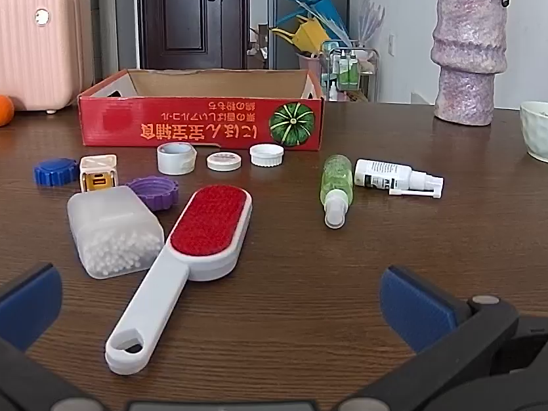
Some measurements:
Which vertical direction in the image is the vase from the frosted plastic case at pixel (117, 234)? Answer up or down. up
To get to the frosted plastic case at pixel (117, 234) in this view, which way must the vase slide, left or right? left
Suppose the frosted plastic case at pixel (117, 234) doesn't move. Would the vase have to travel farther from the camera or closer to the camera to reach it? closer
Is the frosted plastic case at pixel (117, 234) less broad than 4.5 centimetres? no
